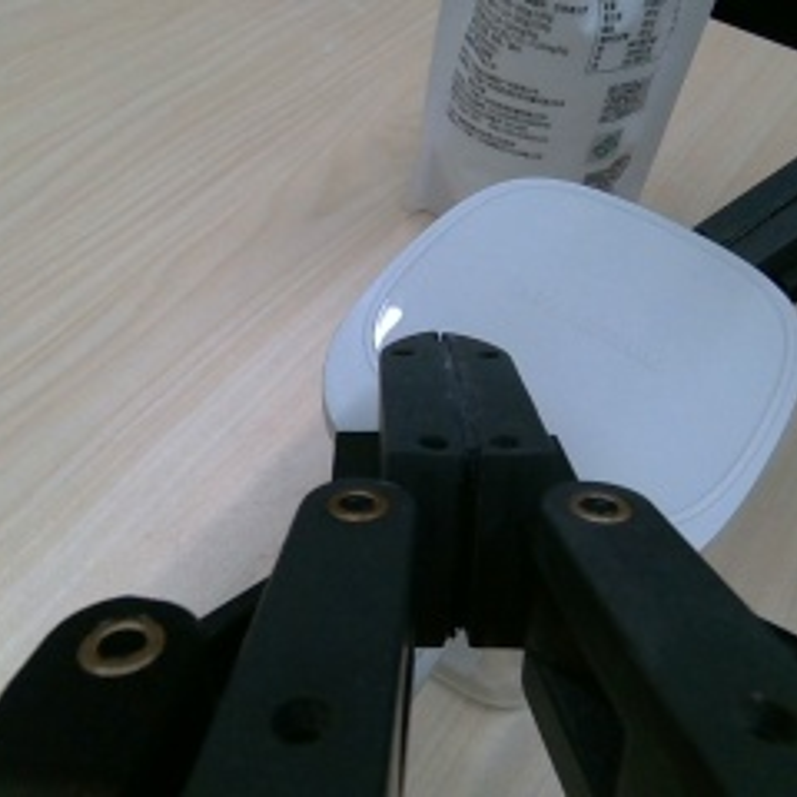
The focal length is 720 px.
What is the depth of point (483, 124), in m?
0.259
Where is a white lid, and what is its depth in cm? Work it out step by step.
Location: (649, 333)
Edges: (375, 281), (789, 414)
Size in the image = sqrt((789 - 375)^2 + (414 - 281)^2) = 435 px
Real size ≈ 7.1 cm
Distance from the camera = focal length * real size / size in the image = 720 * 7.1 / 435 = 11.8 cm
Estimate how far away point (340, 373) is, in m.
0.123
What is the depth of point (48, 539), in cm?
22.3
